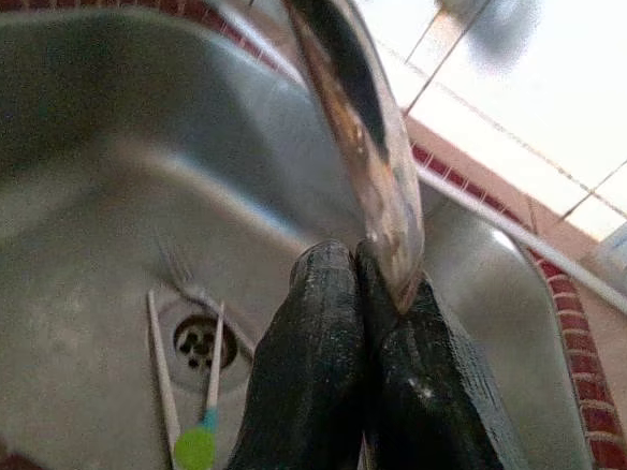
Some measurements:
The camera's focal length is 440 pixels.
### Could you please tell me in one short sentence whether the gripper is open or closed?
The gripper is closed, with its two black fingers close together.

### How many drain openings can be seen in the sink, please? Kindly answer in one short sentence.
There is one drain opening in the sink.

### Estimate depth: point (x=458, y=328).
65 millimeters.

### Note to self: check how much farther point (x=268, y=256) is from the camera than point (x=55, y=54).
130 millimeters.

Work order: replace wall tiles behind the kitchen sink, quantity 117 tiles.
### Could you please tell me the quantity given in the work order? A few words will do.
117 tiles

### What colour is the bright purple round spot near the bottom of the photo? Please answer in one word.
Green

